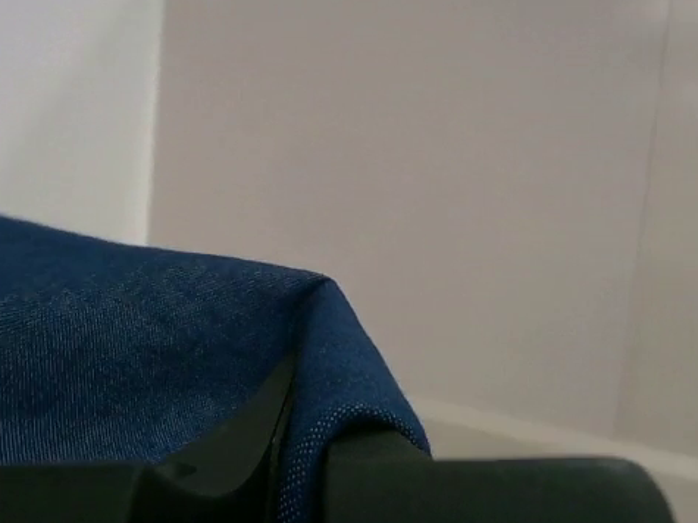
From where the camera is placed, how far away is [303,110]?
69.2cm

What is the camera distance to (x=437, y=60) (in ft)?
2.09

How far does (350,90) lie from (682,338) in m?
0.44

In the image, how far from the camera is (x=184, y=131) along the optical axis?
2.460ft

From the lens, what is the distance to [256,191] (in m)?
0.72

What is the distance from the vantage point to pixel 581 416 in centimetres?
59.9

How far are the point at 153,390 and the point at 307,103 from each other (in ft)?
1.86

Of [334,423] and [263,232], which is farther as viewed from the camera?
[263,232]

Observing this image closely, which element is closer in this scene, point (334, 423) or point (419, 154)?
point (334, 423)

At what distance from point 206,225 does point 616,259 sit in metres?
0.48

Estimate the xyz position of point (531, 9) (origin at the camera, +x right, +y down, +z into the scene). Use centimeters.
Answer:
(18.6, -25.8, 60.3)

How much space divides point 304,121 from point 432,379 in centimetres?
33.6

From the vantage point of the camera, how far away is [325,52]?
0.68 m

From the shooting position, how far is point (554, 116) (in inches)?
23.58

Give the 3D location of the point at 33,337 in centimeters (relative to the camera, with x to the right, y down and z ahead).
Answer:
(-9.3, 2.2, 16.7)

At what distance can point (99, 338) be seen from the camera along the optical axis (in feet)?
0.56

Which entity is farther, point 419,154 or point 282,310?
point 419,154

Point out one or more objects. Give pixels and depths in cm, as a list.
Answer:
- denim [83,351]: 16.8 cm
